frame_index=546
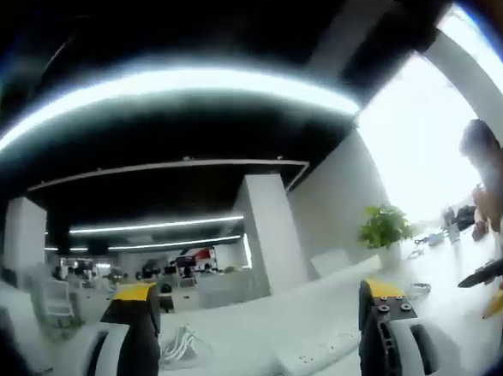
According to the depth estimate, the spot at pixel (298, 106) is 2.25 m from the camera.
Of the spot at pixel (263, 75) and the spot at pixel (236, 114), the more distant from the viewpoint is the spot at pixel (236, 114).
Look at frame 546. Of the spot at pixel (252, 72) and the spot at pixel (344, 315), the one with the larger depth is the spot at pixel (252, 72).
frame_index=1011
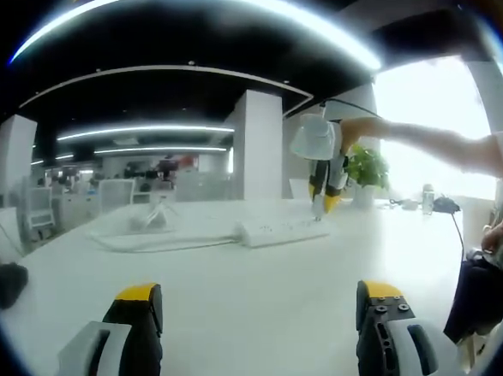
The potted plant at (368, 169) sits 0.84 m from the camera.
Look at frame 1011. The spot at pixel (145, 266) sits 0.20 m from the camera.
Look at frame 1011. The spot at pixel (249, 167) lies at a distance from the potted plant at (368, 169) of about 2.20 m.
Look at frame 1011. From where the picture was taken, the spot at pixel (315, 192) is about 0.39 m away.
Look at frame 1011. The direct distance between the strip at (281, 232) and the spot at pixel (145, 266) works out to 0.24 m.
